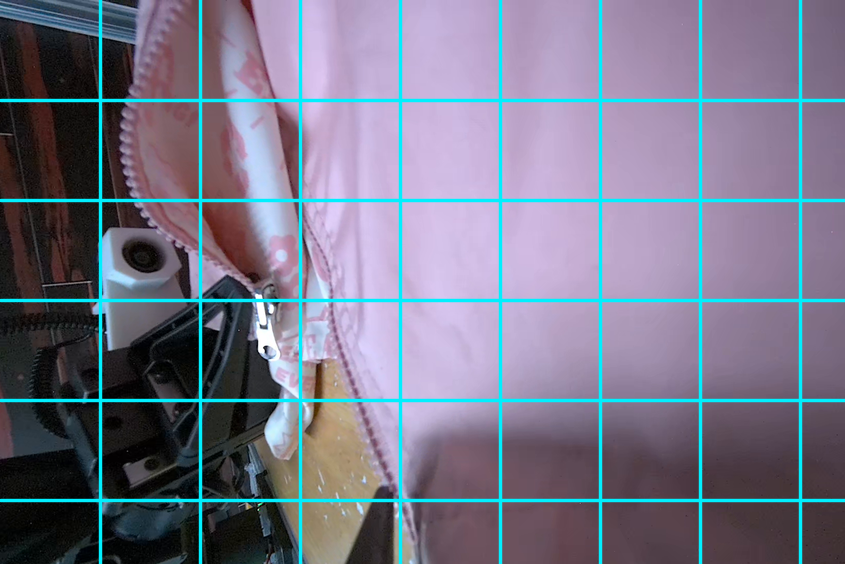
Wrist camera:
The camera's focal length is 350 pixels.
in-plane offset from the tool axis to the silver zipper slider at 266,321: 60 millimetres left, then 17 millimetres up
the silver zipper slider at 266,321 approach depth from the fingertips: 66 millimetres
